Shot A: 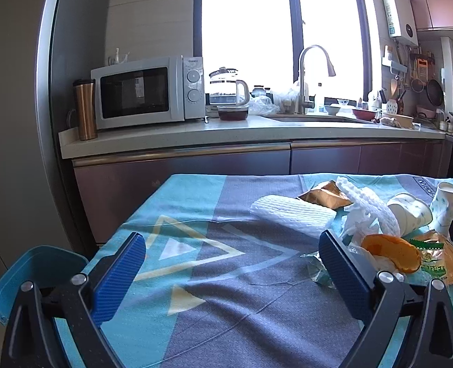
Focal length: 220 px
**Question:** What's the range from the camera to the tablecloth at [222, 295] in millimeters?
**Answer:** around 191 mm

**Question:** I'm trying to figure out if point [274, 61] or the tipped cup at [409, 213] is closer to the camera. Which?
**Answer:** the tipped cup at [409, 213]

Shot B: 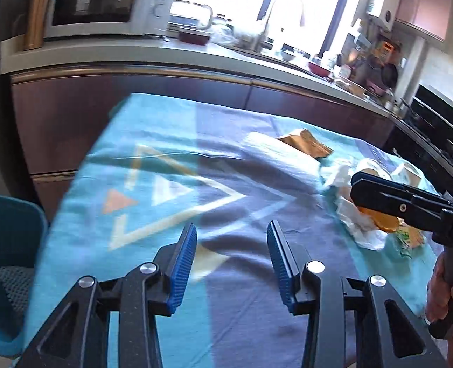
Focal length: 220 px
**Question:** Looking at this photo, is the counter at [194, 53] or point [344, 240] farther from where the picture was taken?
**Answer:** the counter at [194, 53]

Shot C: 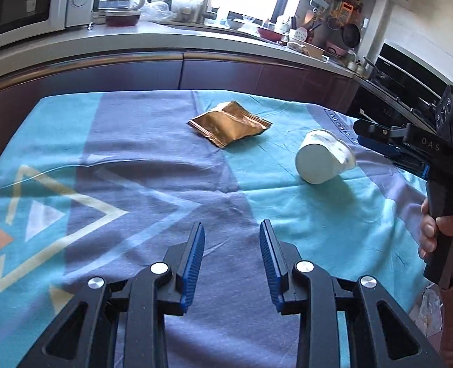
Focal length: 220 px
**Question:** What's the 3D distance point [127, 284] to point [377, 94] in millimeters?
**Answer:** around 1726 mm

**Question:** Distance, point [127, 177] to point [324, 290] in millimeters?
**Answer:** around 193 mm

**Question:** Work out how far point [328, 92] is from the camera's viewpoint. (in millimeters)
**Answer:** around 1209 mm

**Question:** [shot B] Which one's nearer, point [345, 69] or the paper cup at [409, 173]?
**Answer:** the paper cup at [409, 173]

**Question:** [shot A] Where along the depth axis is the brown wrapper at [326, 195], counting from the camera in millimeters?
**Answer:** around 344 mm

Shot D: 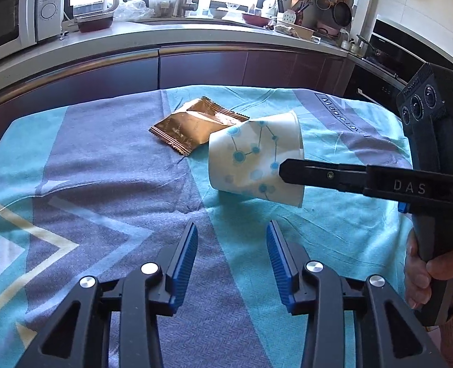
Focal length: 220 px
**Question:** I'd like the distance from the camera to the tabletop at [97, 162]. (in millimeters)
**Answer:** around 200 mm

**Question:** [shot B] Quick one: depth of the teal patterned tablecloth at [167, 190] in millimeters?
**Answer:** around 212 mm

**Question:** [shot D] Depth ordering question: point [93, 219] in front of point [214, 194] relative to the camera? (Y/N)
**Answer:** Y

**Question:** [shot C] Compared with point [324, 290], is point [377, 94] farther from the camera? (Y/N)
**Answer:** Y

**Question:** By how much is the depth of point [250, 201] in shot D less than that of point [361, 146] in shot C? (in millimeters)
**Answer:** 188 mm

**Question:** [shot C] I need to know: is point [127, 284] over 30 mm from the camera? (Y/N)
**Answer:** Y

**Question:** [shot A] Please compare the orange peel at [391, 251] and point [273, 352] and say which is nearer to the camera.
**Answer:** point [273, 352]

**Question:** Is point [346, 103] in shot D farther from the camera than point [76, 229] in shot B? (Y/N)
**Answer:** Y

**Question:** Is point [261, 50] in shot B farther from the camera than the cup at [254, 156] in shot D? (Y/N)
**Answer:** Y

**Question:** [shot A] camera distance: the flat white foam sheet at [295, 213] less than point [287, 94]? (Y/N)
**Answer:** Y

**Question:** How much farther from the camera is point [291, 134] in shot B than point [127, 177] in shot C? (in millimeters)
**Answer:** 173 mm

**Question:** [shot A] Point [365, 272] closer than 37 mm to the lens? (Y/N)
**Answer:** N

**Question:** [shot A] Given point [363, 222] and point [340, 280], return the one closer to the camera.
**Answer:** point [340, 280]

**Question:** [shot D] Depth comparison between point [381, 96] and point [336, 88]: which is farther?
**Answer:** point [336, 88]

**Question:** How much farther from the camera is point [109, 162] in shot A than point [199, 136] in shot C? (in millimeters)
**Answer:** 310 mm

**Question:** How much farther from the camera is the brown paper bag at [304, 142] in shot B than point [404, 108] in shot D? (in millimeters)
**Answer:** 217 mm

